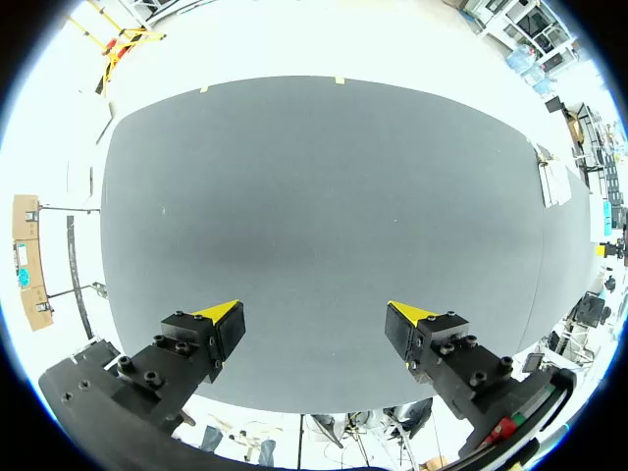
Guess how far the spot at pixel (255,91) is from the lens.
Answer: About 31.1 cm.
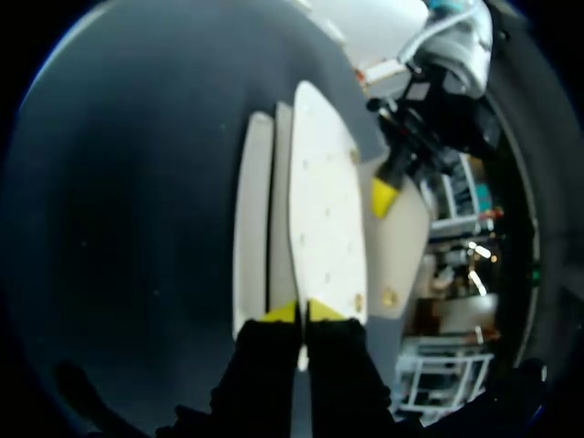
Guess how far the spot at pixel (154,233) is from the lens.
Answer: About 9.0 cm.
